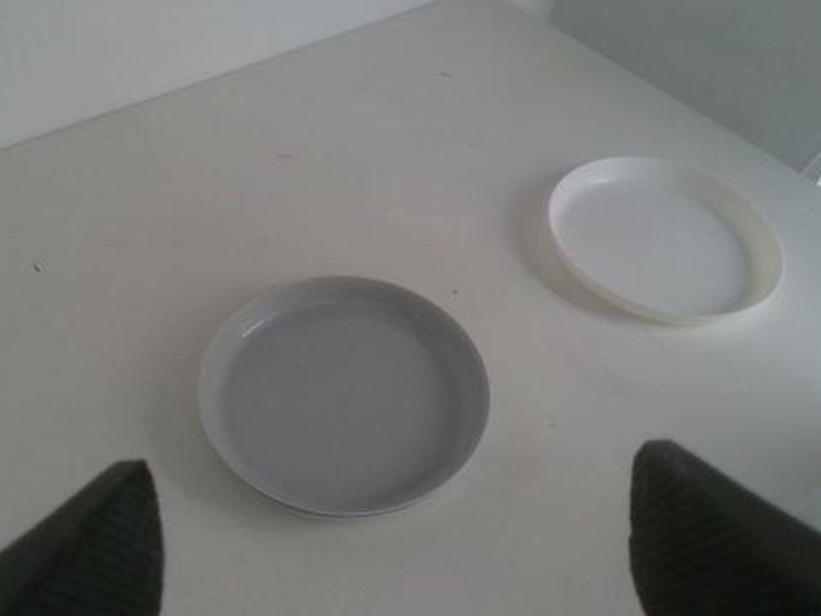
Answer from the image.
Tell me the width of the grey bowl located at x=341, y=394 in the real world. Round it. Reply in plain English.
The width across the grey bowl located at x=341, y=394 works out to 7 inches.
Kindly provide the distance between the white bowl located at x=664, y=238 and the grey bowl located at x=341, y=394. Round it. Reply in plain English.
Going straight from the white bowl located at x=664, y=238 to the grey bowl located at x=341, y=394 covers 12 inches.
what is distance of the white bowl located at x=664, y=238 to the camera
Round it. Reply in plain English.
Measured from the camera, the white bowl located at x=664, y=238 is 25 inches away.
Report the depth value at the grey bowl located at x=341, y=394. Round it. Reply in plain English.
The distance between the lens and the grey bowl located at x=341, y=394 is 20 inches.
